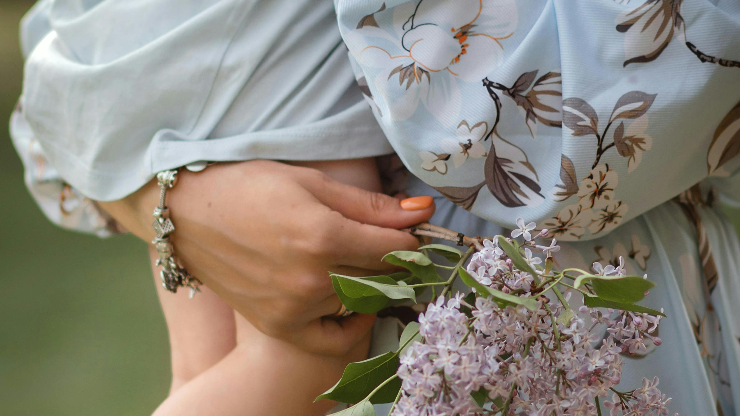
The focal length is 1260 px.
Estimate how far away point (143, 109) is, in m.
0.634
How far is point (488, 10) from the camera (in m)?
0.569
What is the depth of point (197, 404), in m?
0.657
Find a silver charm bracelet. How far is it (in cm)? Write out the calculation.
Pixel: (165, 244)
Opposite edges: (158, 172), (176, 290)
Apparent span = sqrt((176 - 158)^2 + (290 - 172)^2) = 119 px
Actual span ≈ 6.1 cm
Depth = focal length * actual span / apparent span = 1260 * 6.1 / 119 = 64.6 cm
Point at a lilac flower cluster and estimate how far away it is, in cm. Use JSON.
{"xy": [532, 385], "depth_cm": 50.7}
